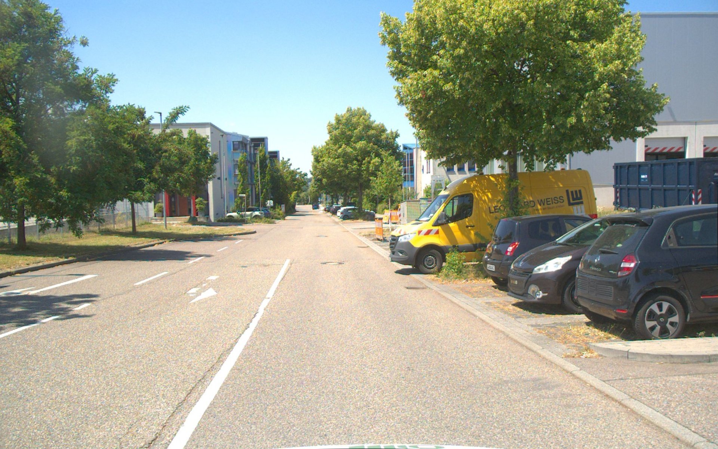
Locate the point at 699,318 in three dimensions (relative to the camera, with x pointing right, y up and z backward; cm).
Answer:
(399, -111, -719)

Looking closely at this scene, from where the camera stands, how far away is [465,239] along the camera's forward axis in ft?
54.5

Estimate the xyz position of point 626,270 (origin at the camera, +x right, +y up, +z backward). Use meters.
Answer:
(3.12, -0.56, -7.21)

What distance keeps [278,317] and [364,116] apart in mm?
55216

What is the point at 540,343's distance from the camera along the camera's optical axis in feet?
24.5

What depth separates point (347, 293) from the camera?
12864mm

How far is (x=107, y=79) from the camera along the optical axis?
21886mm

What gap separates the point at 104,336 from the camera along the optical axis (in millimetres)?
8498

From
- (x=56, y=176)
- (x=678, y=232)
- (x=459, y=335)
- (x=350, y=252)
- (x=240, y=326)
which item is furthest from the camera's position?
(x=350, y=252)

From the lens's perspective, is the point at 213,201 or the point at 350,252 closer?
the point at 350,252

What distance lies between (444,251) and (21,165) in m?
13.6

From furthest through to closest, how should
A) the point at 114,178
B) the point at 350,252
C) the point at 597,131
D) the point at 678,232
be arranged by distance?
the point at 350,252, the point at 114,178, the point at 597,131, the point at 678,232

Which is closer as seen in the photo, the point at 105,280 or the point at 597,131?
the point at 597,131

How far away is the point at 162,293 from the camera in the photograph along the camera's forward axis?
13.3 metres

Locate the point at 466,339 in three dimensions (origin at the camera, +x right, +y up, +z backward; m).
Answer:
(1.36, -1.51, -8.03)

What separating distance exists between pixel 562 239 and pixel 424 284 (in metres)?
4.39

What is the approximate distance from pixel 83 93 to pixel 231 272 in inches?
365

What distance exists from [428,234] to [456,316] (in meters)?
6.92

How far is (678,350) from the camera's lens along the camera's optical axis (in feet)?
20.5

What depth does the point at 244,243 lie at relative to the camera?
33.0 meters

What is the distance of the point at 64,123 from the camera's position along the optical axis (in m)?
22.2

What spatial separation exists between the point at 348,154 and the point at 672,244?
55.3 metres

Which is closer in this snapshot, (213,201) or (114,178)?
(114,178)
